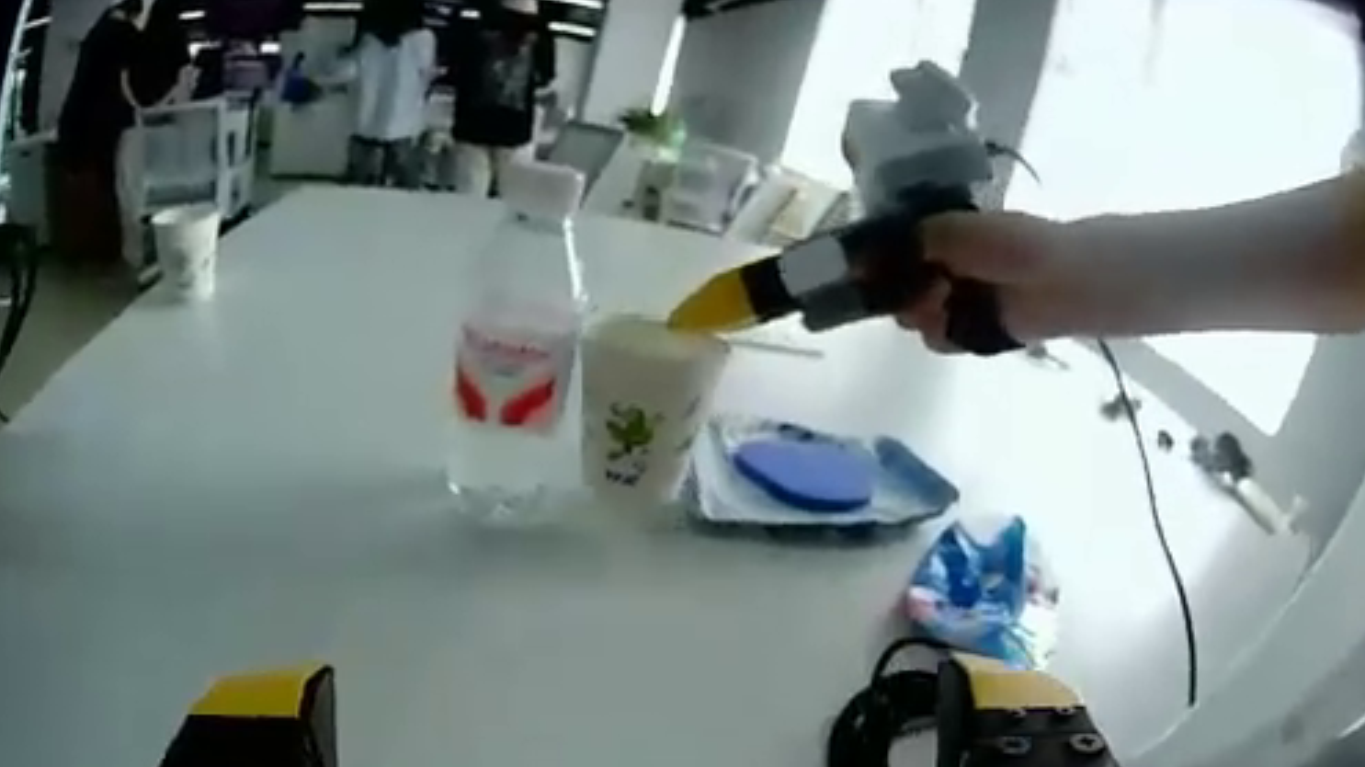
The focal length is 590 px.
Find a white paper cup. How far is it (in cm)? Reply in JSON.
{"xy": [652, 376], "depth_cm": 26.2}
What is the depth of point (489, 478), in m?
0.28
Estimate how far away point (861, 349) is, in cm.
72.3
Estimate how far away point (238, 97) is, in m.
2.37
